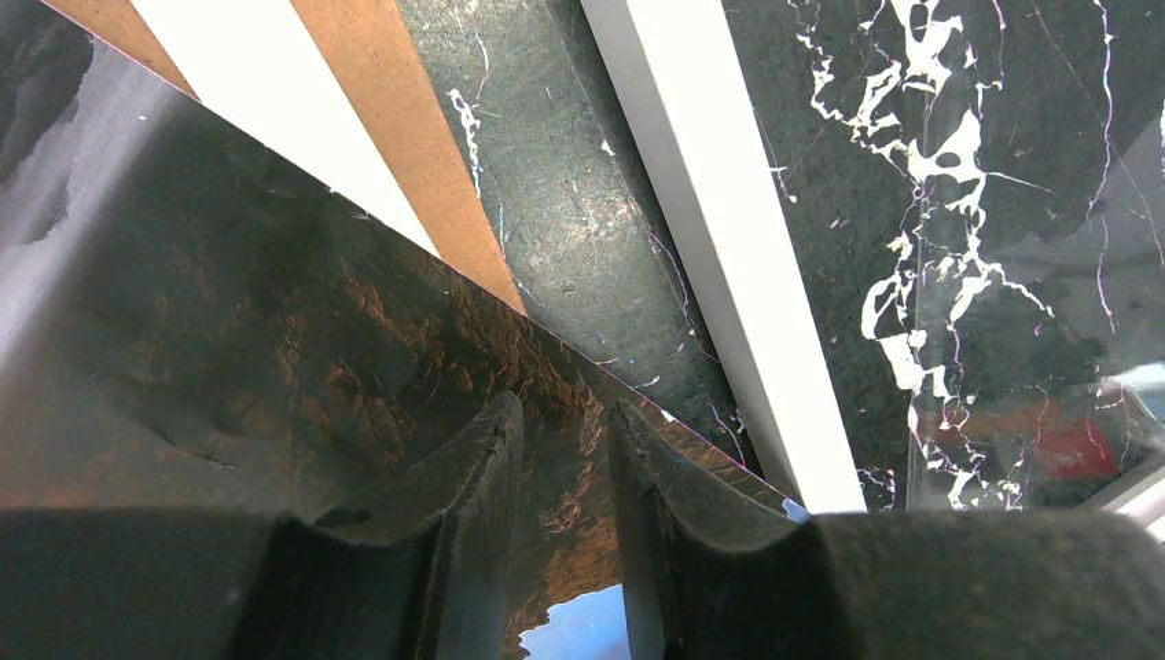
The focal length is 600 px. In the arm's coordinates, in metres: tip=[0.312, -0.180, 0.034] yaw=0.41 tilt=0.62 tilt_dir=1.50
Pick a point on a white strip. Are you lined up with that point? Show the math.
White strip: pixel (665, 41)
Where the gripper would land if lowered vertically: (551, 390)
Error right in the image ≈ 0.020 m
Error up in the image ≈ 0.083 m
Image right, in the arm's axes = (cos(yaw), sin(yaw)) = (cos(0.41), sin(0.41)) = (0.917, 0.399)
Image up, in the arm's axes = (-sin(yaw), cos(yaw)) = (-0.399, 0.917)
Move = error right · image right + error up · image up = 0.020 · (0.917, 0.399) + 0.083 · (-0.399, 0.917) = (-0.015, 0.084) m
New position = tip + move = (0.312, -0.180) + (-0.015, 0.084) = (0.297, -0.096) m
Distance to move = √((-0.015)² + 0.084²) = 0.085 m
Lined up (within 0.02 m)? 0.085 ≥ 0.02, so no
